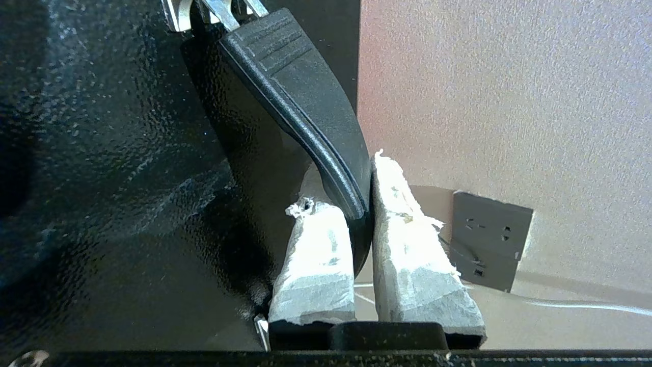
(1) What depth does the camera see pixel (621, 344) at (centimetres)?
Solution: approximately 42.6 centimetres
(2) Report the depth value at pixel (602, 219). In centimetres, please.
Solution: approximately 34.7 centimetres
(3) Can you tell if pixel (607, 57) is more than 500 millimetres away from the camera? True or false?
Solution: false
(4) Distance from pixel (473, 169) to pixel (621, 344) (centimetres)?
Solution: approximately 31.6 centimetres
